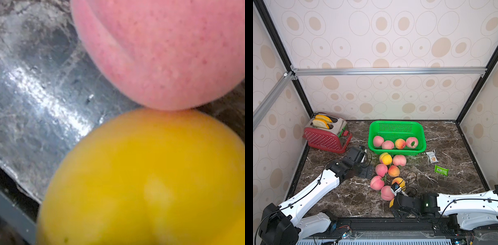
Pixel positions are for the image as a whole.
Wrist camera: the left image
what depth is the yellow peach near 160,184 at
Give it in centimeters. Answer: 9.1 centimeters
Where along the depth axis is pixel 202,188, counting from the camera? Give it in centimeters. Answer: 9.0 centimeters
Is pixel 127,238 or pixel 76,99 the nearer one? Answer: pixel 127,238
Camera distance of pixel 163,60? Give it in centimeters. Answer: 8.5 centimeters
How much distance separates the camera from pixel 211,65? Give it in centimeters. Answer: 8.5 centimeters
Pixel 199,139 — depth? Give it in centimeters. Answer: 9.6 centimeters
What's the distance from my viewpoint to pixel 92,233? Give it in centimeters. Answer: 9.4 centimeters
